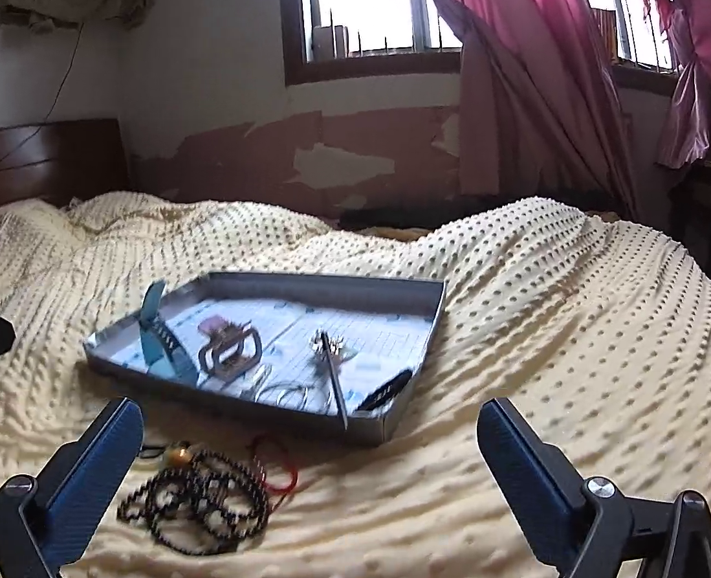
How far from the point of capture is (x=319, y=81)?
1.29 m

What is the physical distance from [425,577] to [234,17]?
1.73m

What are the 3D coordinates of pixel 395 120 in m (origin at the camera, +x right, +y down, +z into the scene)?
(0.148, -0.571, 1.272)

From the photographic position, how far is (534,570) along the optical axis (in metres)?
0.14

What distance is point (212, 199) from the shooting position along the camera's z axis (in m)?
1.56

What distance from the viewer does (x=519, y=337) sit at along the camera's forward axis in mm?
353

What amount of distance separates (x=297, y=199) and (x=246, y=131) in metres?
0.34

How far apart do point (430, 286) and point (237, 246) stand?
408mm

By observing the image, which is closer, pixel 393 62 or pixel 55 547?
pixel 55 547

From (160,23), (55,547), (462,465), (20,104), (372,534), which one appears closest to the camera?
(55,547)

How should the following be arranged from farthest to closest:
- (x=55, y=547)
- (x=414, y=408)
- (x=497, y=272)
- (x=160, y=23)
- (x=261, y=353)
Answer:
(x=160, y=23), (x=497, y=272), (x=261, y=353), (x=414, y=408), (x=55, y=547)

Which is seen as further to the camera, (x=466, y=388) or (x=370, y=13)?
(x=370, y=13)

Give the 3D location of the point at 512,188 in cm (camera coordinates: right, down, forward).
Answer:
(51.3, -32.0, 118.5)

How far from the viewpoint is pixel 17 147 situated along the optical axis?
39.53 inches

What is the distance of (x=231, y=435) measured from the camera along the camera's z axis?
10.60 inches

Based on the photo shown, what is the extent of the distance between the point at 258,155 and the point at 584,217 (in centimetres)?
119.6

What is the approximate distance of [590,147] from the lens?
1.00 meters

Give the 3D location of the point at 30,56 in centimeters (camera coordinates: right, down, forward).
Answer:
(-125.2, -94.3, 96.9)

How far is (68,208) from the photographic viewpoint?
1.11m

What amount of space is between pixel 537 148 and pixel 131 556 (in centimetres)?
133.3

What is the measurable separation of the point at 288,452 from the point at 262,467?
2.2 centimetres

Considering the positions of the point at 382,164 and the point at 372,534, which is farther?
the point at 382,164

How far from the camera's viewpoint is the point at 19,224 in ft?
2.41
